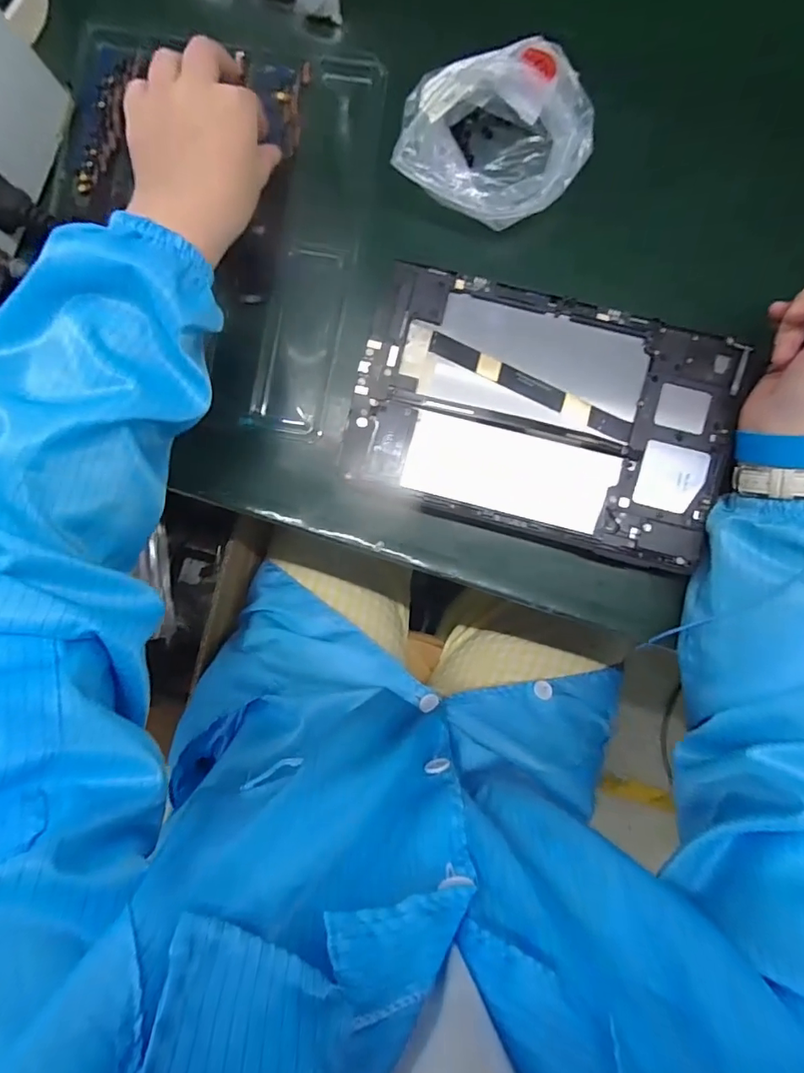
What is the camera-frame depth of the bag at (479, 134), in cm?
33.8
